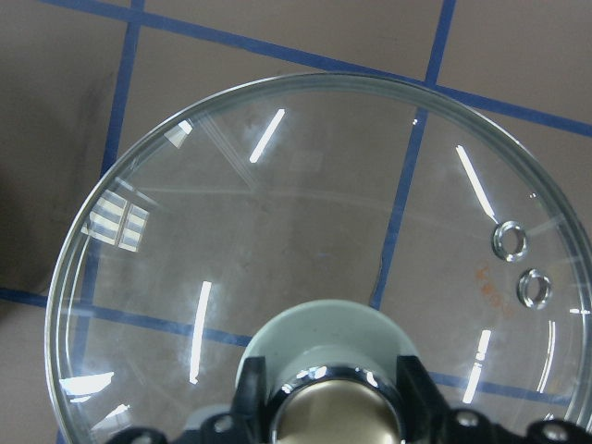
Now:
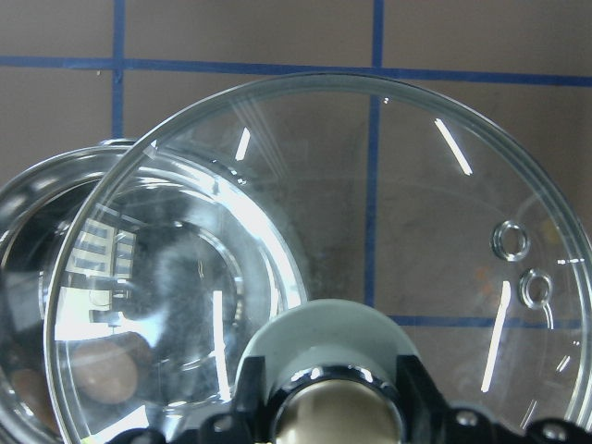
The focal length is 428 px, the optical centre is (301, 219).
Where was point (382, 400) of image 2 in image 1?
moved
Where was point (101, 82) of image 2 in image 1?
out of view
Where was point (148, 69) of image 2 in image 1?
out of view
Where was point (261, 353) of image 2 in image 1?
moved
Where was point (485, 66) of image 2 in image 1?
[272, 35]
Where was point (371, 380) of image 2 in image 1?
moved
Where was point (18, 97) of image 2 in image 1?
out of view
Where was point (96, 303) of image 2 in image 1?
out of view
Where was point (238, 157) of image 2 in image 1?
out of view
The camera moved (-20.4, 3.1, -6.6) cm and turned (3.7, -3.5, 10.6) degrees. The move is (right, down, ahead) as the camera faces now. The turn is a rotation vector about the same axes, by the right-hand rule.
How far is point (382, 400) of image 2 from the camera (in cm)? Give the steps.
Match in image 1: it moved, so can't triangulate
Depth by eye ≈ 12.7 cm
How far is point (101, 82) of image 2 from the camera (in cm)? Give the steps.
Match in image 1: out of view, so can't triangulate
Depth by eye ≈ 40.1 cm
